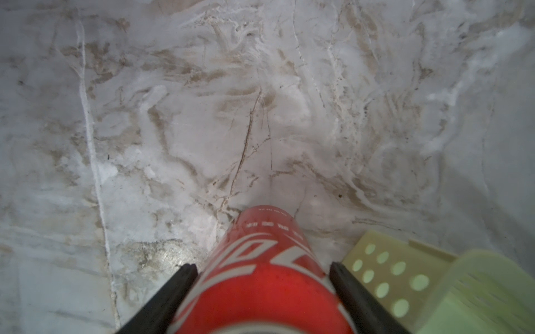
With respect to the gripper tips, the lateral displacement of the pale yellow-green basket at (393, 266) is 7.3 centimeters to the right.
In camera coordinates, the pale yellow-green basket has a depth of 10.7 centimeters.
